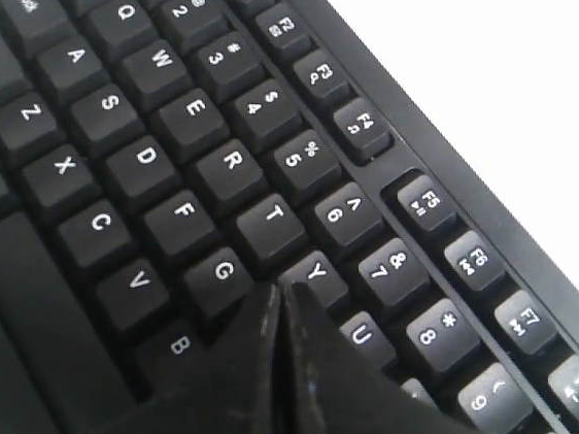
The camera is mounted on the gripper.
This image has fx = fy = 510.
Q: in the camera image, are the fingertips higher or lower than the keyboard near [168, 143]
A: lower
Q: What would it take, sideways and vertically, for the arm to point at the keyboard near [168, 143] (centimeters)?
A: left by 3.0cm; up by 4.1cm
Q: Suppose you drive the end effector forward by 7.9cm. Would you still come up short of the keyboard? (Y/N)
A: N
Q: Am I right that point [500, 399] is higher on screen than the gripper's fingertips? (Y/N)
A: N
